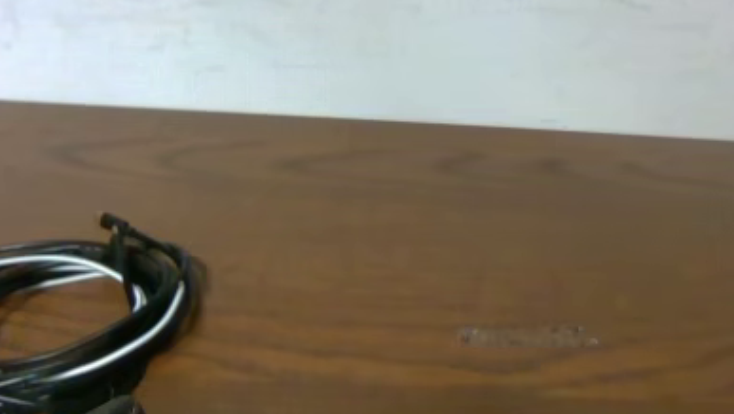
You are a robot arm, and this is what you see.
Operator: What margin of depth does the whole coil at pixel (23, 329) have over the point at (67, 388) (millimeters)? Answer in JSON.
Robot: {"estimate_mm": 60}
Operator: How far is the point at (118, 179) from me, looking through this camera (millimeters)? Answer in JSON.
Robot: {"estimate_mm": 523}
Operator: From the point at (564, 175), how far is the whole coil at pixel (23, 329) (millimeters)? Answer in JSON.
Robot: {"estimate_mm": 407}
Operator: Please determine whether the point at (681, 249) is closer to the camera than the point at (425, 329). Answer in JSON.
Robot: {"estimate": false}
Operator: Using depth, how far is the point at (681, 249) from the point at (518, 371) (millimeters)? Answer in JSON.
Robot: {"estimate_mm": 185}
